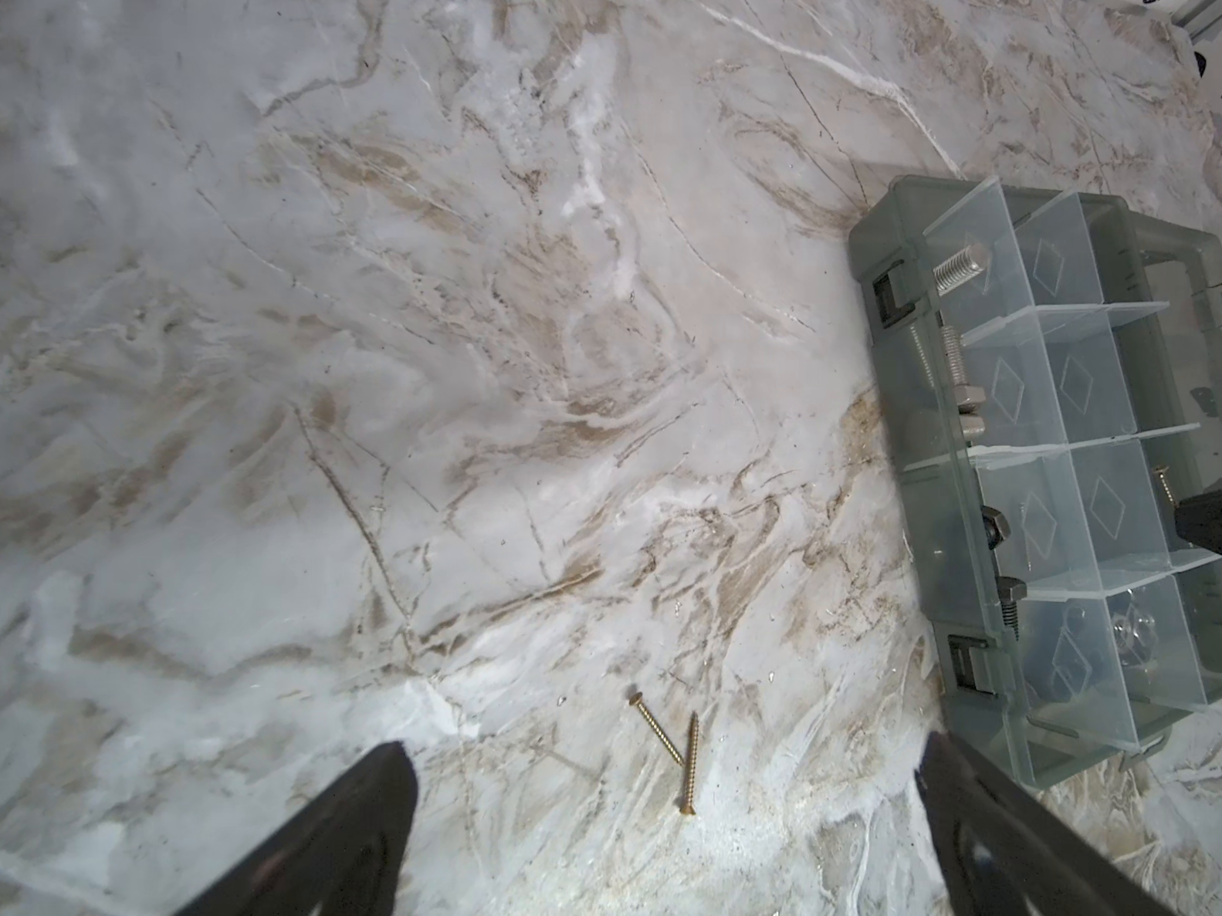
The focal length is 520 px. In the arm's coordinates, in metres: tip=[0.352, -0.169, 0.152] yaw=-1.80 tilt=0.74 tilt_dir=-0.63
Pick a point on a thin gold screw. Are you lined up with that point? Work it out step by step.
Thin gold screw: pixel (637, 701)
Where the gripper would land if lowered vertically: (555, 670)
Error right in the image ≈ 0.035 m
Error up in the image ≈ -0.013 m
Image right, in the arm's axes = (cos(yaw), sin(yaw)) = (cos(-1.80), sin(-1.80)) = (-0.227, -0.974)
Image up, in the arm's axes = (-sin(yaw), cos(yaw)) = (0.974, -0.227)
Move = error right × image right + error up × image up = 0.035 × (-0.227, -0.974) + (-0.013) × (0.974, -0.227) = (-0.021, -0.031) m
New position = tip + move = (0.352, -0.169) + (-0.021, -0.031) = (0.331, -0.200) m
Length of the move = √((-0.021)² + (-0.031)²) = 0.037 m
Lined up (within 0.02 m)? 0.037 ≥ 0.02, so no
